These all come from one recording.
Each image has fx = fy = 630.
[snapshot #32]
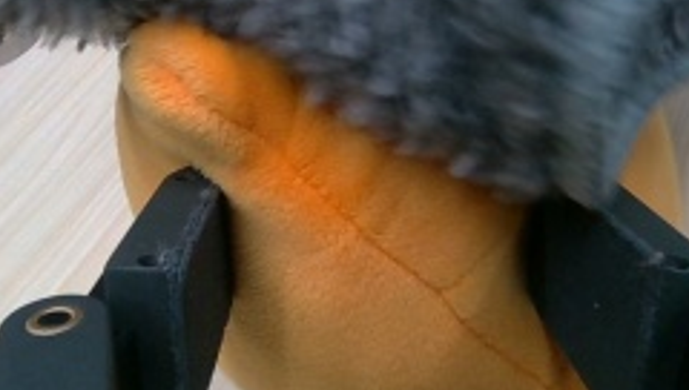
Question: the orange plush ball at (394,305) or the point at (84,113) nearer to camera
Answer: The orange plush ball at (394,305) sits closer.

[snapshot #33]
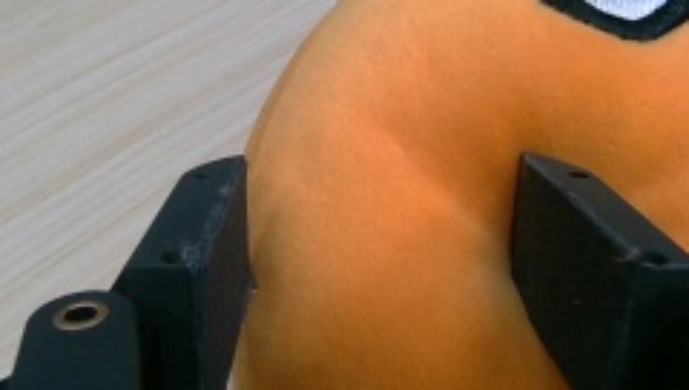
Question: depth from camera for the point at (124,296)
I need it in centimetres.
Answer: It's about 7.2 cm away.

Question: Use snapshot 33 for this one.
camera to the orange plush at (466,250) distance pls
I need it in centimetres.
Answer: The orange plush at (466,250) sits about 10.1 cm away.

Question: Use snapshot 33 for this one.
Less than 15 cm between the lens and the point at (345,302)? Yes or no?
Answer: Yes.

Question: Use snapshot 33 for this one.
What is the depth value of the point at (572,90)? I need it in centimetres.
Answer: Depth: 9.9 cm.

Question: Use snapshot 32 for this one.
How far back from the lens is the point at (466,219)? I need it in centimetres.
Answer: Around 8.4 cm.

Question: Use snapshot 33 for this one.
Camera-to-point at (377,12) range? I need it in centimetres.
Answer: Somewhere near 11.0 cm.

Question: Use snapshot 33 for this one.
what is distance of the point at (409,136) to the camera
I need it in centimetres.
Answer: 10.3 cm from the camera.

